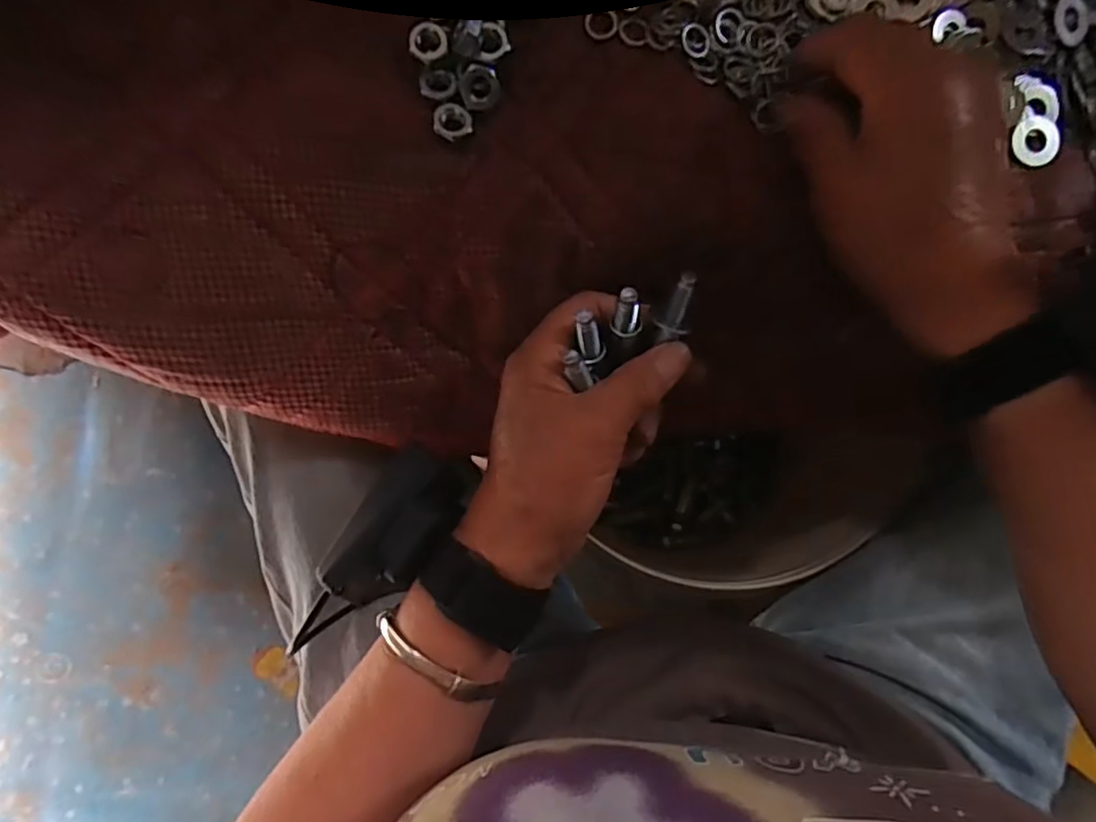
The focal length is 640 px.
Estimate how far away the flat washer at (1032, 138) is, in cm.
28.6
